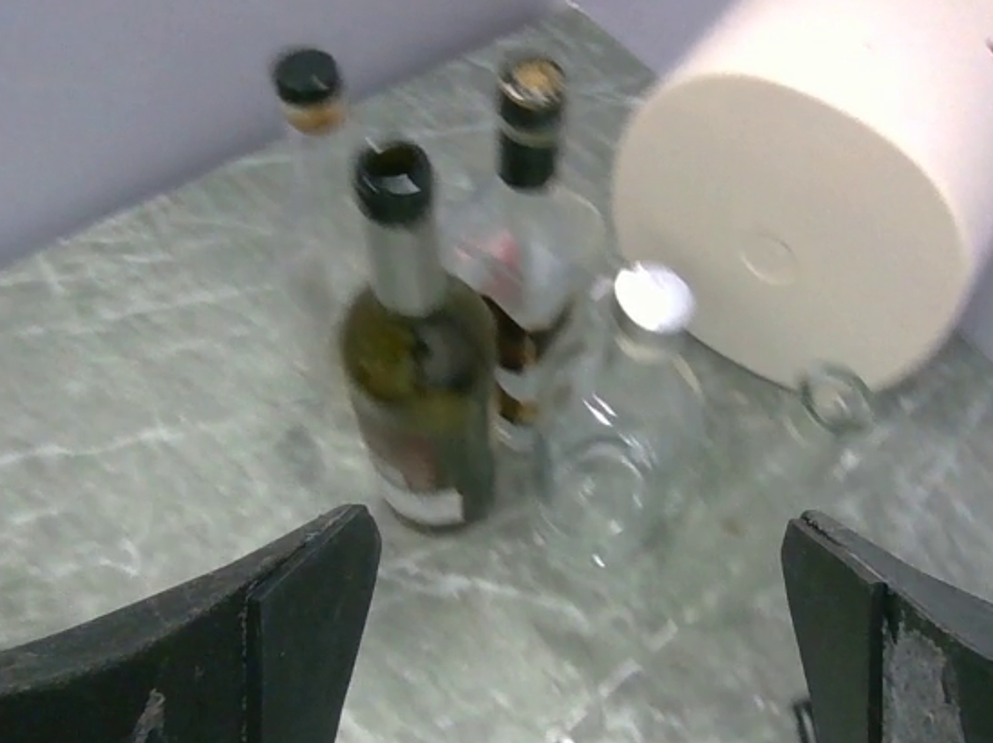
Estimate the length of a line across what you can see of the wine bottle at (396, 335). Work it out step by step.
Actual span ≈ 6.6 cm
Opposite edges: (342, 337), (492, 333)
Apparent span = √((492 − 342)² + (337 − 333)²) = 150 px
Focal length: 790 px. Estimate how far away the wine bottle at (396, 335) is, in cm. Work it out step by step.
Distance = focal length × actual span ÷ apparent span = 790 × 6.6 ÷ 150 = 34.8 cm
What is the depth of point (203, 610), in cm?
9.2
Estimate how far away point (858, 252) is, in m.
0.438
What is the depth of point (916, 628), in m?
0.087
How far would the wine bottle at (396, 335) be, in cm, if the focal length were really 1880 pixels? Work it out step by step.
Distance = focal length × actual span ÷ apparent span = 1880 × 6.6 ÷ 150 = 82.7 cm
